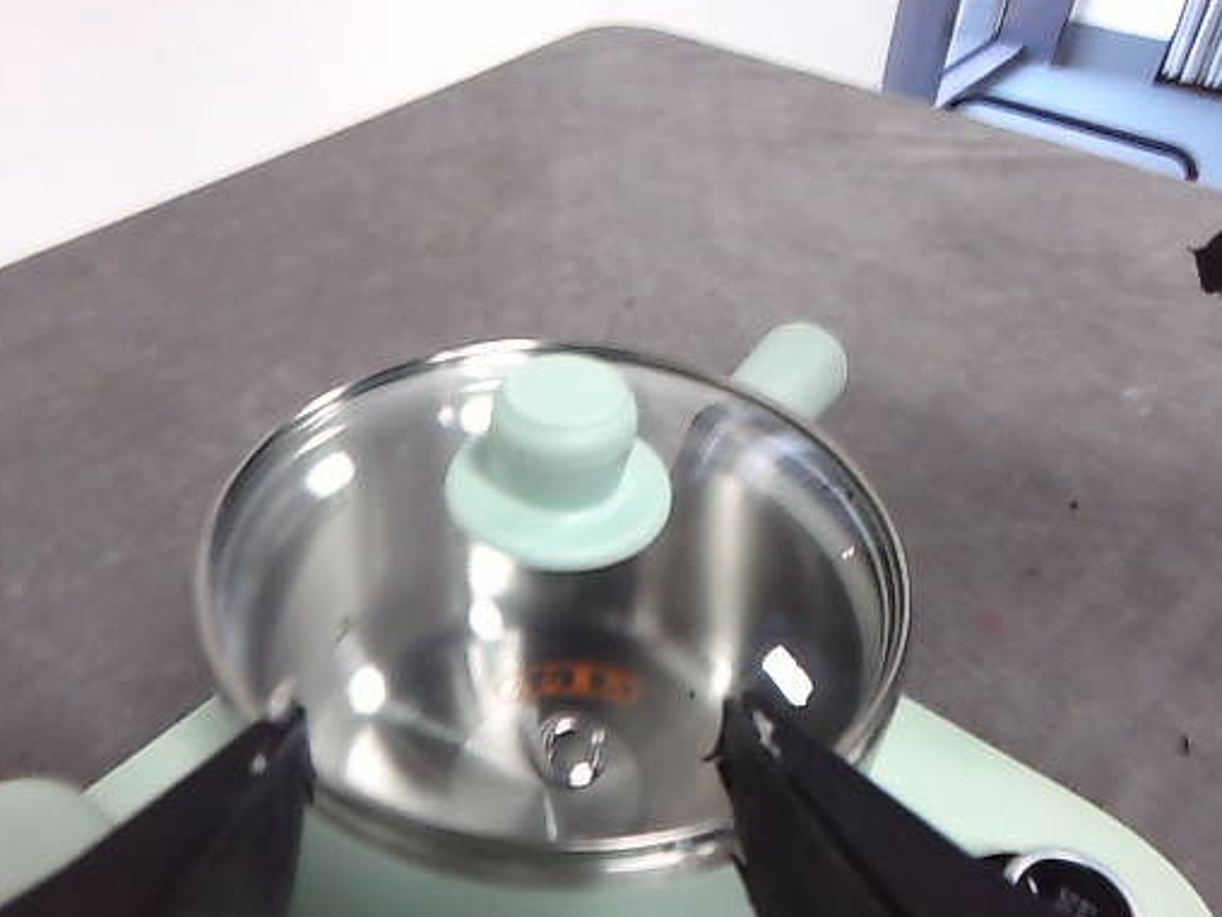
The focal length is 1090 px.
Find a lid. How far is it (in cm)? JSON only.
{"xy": [451, 612], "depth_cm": 28.3}
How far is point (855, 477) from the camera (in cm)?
26.5
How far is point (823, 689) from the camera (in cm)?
24.7
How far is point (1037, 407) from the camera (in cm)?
53.4
